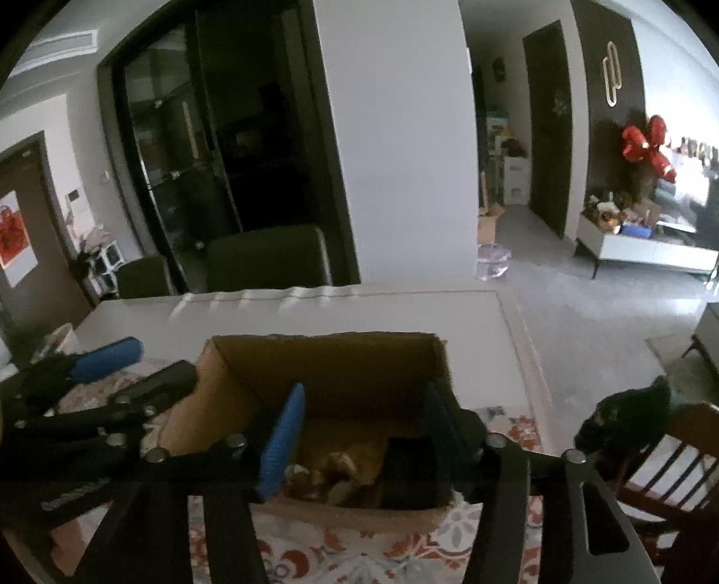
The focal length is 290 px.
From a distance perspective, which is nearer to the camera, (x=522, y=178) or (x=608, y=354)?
(x=608, y=354)

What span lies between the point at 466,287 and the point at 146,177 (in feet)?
6.456

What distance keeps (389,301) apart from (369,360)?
289mm

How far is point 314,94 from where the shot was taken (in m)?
1.046

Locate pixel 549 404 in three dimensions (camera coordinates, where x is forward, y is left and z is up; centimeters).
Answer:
(28.7, -24.5, -14.2)

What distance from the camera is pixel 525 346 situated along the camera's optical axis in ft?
1.243

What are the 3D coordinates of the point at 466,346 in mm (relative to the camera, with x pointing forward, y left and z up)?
(406, -162, -82)

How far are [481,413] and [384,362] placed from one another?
164 mm

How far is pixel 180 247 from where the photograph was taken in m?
1.681

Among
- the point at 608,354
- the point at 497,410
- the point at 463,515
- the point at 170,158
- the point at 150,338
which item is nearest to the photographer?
the point at 463,515

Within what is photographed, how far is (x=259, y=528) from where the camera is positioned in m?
0.220

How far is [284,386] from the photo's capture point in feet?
0.960

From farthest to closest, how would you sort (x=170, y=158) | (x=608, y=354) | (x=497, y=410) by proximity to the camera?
(x=170, y=158) > (x=608, y=354) > (x=497, y=410)

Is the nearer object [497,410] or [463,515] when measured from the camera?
[463,515]

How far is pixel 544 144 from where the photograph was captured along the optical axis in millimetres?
2149

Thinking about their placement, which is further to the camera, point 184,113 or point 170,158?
point 170,158

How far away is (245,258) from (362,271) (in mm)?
837

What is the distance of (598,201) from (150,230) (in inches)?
127.66

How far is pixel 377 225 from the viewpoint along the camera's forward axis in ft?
4.274

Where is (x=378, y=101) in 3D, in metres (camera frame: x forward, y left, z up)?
(0.978, -0.072, 0.784)

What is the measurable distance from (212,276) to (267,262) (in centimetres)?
18.8

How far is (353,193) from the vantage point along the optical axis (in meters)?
1.231

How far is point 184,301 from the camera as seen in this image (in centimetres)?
67.5
